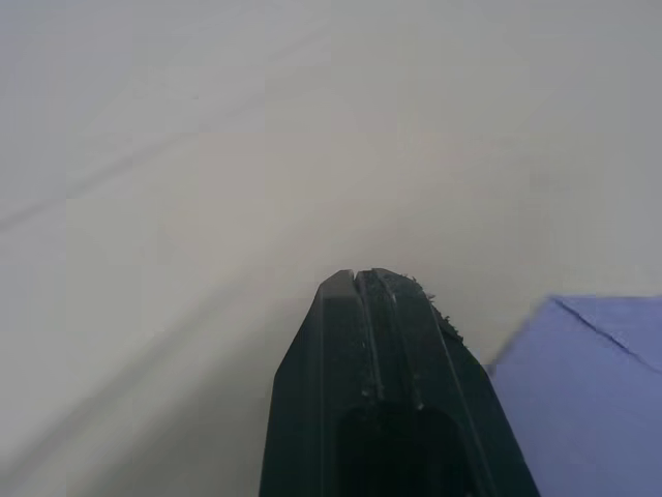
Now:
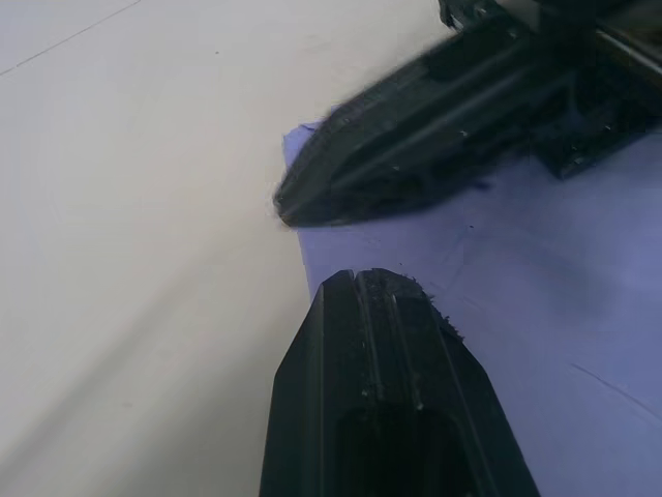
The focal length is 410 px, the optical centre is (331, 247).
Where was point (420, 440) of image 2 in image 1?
on the gripper
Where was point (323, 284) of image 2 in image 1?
on the gripper
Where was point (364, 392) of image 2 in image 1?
on the gripper
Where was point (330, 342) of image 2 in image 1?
on the gripper
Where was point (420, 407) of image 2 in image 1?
on the gripper
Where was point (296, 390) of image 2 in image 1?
on the gripper
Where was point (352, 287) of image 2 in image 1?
on the gripper
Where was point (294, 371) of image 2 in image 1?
on the gripper
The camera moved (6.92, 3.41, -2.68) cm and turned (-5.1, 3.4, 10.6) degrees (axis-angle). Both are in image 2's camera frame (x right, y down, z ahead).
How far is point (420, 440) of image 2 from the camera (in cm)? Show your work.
In image 1: it moves with the camera, so can't triangulate
Depth by eye ~ 5.5 cm
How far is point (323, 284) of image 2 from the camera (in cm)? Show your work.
In image 1: it moves with the camera, so can't triangulate
Depth by eye ~ 8.0 cm
